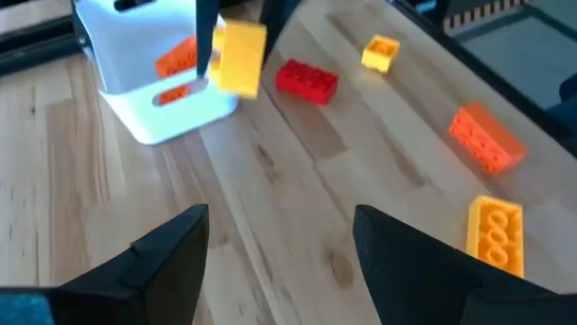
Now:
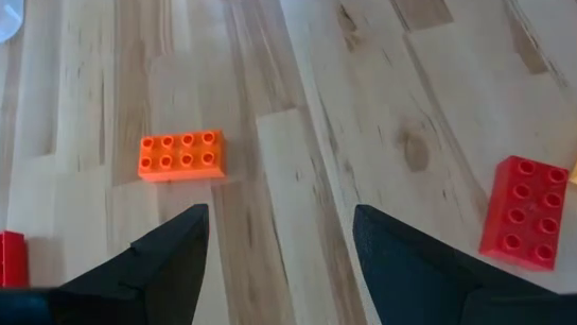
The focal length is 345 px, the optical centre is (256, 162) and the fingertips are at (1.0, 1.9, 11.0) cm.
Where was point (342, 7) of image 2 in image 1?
[259, 147]
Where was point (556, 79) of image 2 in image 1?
[433, 189]
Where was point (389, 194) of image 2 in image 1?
[327, 315]
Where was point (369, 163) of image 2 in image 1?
[304, 286]
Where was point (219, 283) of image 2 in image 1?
out of view
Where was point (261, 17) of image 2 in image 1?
[190, 161]
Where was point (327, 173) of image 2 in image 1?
[268, 304]
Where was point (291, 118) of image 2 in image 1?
[227, 251]
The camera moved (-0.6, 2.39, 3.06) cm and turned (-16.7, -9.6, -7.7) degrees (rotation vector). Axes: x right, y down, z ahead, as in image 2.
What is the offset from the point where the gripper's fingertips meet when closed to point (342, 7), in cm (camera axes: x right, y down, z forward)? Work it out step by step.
Match in image 1: (259, 147)
Lens distortion: small
With the camera's turn undone = (259, 147) rotated by (16.7, 9.6, 7.7) degrees = (329, 46)
Parallax in y = 46 - 7 = 39 px
Pixels from centre = 46 - 162 = -116 px
Depth = (focal length * move down - pixels from centre * move ahead) / parallax = (345 * 2.39 - (-116) * 3.06) / 39 = (824.55 - (-354.96)) / 39 = 1179.51 / 39 = 30.2 cm
Right of the camera = (x - centre x) * depth / focal length = (342 - 256) * 30.2 / 345 = 7.5 cm
Down from the camera = (y - centre y) * depth / focal length = (7 - 162) * 30.2 / 345 = -13.6 cm
From the fingertips = (right, down, depth) - fingertips = (7.5, -13.6, 30.2) - (1.0, 1.9, 11.0) = (6.5, -15.5, 19.2) cm
Between the fingers? no
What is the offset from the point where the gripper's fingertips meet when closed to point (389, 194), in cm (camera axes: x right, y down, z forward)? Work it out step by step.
Match in image 1: (327, 315)
Lens distortion: small
With the camera's turn undone = (327, 315) rotated by (16.7, 9.6, 7.7) degrees = (367, 221)
Parallax in y = 221 - 194 = 27 px
Pixels from centre = 221 - 162 = 59 px
Depth = (focal length * move down - pixels from centre * move ahead) / parallax = (345 * 2.39 - 59 * 3.06) / 27 = (824.55 - 180.54) / 27 = 644.01 / 27 = 23.9 cm
Right of the camera = (x - centre x) * depth / focal length = (389 - 256) * 23.9 / 345 = 9.2 cm
Down from the camera = (y - centre y) * depth / focal length = (194 - 162) * 23.9 / 345 = 2.2 cm
From the fingertips = (right, down, depth) - fingertips = (9.2, 2.2, 23.9) - (1.0, 1.9, 11.0) = (8.2, 0.3, 12.9) cm
Between the fingers? no
